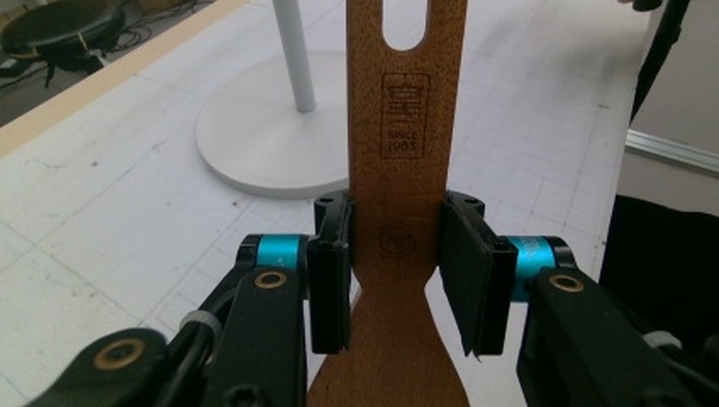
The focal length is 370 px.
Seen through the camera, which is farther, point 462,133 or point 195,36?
point 195,36

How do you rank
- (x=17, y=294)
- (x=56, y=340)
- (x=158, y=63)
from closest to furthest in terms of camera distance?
(x=56, y=340), (x=17, y=294), (x=158, y=63)

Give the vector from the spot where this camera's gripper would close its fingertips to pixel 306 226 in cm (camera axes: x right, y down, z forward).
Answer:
(-5.0, 1.1, 16.4)

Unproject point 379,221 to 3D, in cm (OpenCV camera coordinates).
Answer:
(0.5, 0.5, 9.0)

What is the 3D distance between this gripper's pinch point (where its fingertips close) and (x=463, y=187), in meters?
0.193

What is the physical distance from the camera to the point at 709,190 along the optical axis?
107.7 cm

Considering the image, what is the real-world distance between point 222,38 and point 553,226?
447 millimetres

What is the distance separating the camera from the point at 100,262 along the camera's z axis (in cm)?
26.6

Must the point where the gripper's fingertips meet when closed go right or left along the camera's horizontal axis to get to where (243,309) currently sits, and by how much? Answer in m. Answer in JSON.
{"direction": "left", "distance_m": 0.029}

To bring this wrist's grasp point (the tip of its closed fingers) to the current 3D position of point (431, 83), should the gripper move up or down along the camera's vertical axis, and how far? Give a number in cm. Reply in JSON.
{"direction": "up", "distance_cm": 3.5}

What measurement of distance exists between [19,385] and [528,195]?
1.161 ft

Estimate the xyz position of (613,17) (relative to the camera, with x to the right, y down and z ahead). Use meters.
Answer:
(0.311, -0.225, 0.444)

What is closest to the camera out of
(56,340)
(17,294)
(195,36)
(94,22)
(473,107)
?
(56,340)

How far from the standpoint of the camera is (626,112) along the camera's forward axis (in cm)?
33.5

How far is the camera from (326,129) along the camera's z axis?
12.89 inches

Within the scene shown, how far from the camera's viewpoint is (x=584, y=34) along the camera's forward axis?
42.4cm

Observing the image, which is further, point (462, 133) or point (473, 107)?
point (473, 107)

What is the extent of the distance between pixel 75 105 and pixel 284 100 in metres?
0.249

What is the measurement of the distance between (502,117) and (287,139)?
19.9 centimetres

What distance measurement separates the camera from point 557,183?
287mm

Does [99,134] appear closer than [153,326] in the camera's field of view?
No

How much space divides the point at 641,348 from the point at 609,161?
0.306 m

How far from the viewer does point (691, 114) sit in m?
1.272

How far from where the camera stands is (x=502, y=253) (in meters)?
0.066

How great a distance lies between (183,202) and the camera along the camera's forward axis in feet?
0.980

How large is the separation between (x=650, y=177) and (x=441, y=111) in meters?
1.371

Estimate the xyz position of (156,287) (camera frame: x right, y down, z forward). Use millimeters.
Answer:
(-138, 58, 250)
